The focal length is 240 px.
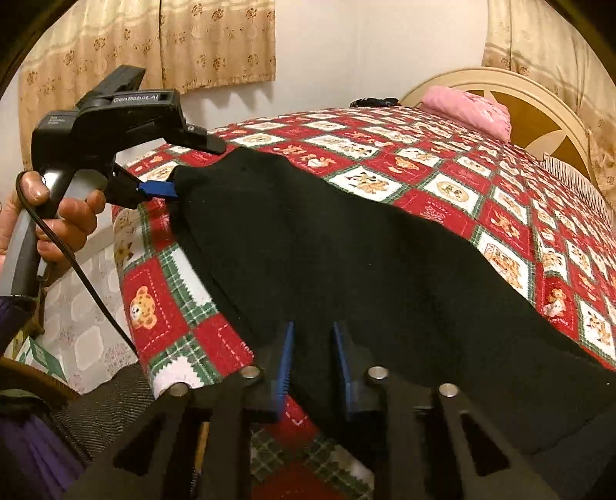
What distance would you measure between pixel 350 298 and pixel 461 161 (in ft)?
1.365

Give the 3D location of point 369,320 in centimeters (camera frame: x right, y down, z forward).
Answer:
(3.2, 3.0, 12.2)

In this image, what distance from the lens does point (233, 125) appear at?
492mm

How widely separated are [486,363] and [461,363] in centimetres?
1.7

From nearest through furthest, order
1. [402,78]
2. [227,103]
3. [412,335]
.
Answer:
[412,335] → [227,103] → [402,78]

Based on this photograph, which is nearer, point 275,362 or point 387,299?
point 275,362

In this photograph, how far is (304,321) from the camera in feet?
0.402

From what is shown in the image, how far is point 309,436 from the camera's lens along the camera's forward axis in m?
0.092

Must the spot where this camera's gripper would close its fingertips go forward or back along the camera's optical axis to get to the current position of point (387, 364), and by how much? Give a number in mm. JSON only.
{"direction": "back", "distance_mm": 24}

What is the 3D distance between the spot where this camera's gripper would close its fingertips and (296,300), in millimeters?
19

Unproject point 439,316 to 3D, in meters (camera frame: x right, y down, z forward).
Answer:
(0.074, 0.030, 0.120)

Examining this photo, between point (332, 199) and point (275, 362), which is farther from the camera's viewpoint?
point (332, 199)

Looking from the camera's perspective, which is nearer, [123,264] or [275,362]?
[275,362]

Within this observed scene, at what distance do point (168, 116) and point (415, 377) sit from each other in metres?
0.232

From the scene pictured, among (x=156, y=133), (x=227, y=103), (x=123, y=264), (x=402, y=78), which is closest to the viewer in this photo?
(x=156, y=133)

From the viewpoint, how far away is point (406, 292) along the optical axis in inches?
5.29

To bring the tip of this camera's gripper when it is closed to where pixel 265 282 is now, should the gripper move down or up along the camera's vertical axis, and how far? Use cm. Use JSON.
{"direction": "up", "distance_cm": 2.6}

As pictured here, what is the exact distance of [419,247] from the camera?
15.4cm

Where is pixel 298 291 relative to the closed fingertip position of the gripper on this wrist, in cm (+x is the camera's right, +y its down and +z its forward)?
(-0.8, -2.1, 0.5)

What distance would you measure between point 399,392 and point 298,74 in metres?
1.838

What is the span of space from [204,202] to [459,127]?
126.7 cm

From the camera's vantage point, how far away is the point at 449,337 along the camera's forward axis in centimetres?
11.1

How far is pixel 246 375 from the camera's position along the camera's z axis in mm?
71

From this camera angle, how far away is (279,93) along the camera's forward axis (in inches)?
50.63

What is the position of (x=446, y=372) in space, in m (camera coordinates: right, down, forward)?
(0.071, 0.056, 0.099)

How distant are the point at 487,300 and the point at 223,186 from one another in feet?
0.753

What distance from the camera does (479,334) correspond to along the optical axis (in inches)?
4.25
